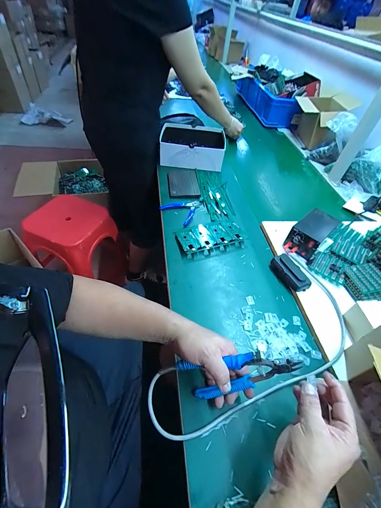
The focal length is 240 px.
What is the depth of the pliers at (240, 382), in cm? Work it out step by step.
Edges: (176, 367), (301, 362)
Physical size across the view ≈ 20.2 cm
Apparent size = sqrt((301 - 176)^2 + (367 - 362)^2) = 125 px
Distance from the camera = focal length * physical size / apparent size = 240 * 20.2 / 125 = 38.8 cm
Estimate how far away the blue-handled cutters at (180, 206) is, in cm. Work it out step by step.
Edges: (160, 206), (199, 206)
Physical size across the view ≈ 12.4 cm
Apparent size = 199 - 160 = 39 px
Distance from the camera = focal length * physical size / apparent size = 240 * 12.4 / 39 = 76.3 cm
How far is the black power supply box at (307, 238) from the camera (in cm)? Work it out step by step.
Edges: (322, 211), (287, 252)
Physical size across the view ≈ 14.8 cm
Apparent size = sqrt((322 - 287)^2 + (252 - 211)^2) = 54 px
Distance from the camera = focal length * physical size / apparent size = 240 * 14.8 / 54 = 65.8 cm
